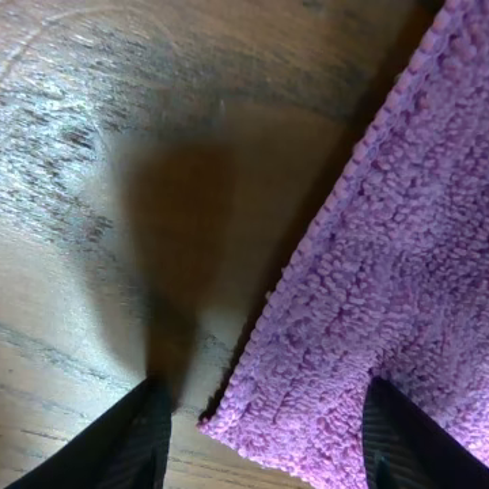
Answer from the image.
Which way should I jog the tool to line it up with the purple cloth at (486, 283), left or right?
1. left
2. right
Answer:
2. right
